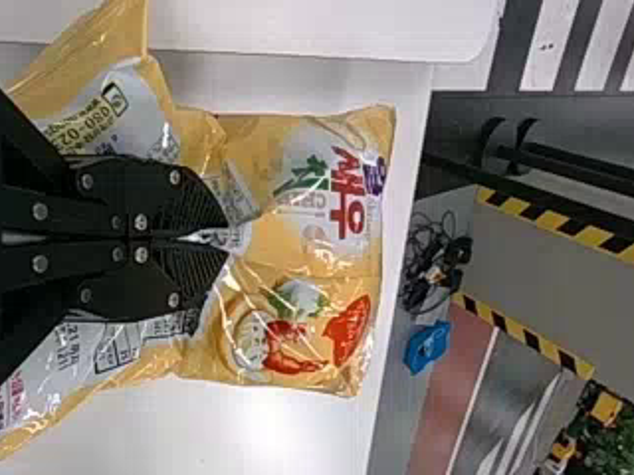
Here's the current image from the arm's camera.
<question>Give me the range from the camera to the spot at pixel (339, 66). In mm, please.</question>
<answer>~368 millimeters</answer>
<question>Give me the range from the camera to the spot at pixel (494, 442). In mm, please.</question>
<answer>~4916 millimeters</answer>
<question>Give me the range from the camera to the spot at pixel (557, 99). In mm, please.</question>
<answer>~2344 millimeters</answer>
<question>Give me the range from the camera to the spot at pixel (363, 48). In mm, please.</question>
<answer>~320 millimeters</answer>
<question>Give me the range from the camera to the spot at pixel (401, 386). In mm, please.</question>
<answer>~2505 millimeters</answer>
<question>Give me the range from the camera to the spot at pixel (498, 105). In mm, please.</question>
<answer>~1941 millimeters</answer>
